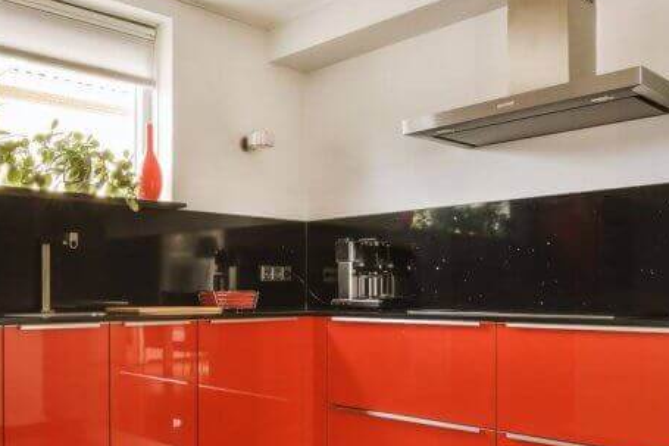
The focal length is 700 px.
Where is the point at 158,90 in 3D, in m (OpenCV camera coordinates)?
(-0.93, -0.68, 3.64)

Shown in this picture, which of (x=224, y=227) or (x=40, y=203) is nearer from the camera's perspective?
(x=40, y=203)

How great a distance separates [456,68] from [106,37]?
1.70m

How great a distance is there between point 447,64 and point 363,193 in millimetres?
755

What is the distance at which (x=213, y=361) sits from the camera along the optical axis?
117 inches

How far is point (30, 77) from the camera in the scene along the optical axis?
10.2ft

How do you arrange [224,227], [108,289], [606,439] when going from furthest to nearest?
[224,227], [108,289], [606,439]

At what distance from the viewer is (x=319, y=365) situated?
3.46 metres

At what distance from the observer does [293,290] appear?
4.09m

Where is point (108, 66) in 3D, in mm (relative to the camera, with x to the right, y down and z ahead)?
(-1122, -768, 3417)

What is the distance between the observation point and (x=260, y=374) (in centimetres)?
318

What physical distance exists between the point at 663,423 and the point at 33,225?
2.48 meters

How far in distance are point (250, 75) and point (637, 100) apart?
194 centimetres

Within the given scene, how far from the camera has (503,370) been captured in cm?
288

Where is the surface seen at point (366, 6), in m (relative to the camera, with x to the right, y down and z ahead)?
(0.11, -1.03, 3.70)

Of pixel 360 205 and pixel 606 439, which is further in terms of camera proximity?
pixel 360 205

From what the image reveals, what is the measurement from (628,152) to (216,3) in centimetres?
204

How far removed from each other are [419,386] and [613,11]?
172 cm

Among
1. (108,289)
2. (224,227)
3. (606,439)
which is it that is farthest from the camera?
(224,227)

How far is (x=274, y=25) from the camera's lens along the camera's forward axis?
13.5 feet

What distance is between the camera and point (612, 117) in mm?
3164

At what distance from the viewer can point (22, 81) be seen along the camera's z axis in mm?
3082

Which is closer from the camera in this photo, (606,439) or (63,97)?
(606,439)
